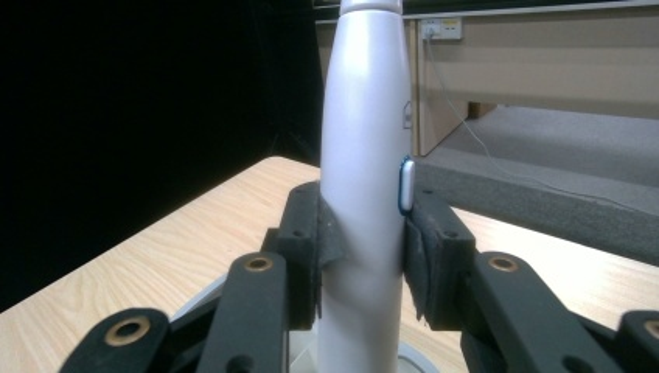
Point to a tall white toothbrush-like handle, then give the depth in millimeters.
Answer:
(366, 156), 86 millimeters

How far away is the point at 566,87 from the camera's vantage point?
122.7 centimetres

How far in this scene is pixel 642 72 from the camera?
1090 millimetres

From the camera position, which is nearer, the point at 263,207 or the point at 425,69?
the point at 263,207

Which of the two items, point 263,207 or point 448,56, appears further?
point 448,56

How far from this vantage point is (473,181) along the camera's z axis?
4.959 ft

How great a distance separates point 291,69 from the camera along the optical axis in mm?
1137

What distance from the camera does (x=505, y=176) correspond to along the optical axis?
59.15 inches

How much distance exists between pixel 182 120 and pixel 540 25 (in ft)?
4.055

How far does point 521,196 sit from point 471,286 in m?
1.515

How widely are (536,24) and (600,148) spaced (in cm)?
77.1

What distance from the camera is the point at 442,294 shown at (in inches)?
2.93

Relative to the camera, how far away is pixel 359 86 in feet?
0.277

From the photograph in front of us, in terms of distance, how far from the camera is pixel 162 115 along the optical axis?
860 mm

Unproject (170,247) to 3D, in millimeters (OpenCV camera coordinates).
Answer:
(-203, 79, 431)

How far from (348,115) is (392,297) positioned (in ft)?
0.166

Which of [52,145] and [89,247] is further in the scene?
[89,247]

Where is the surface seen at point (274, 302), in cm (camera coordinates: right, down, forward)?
(-0.9, 2.0, 5.8)
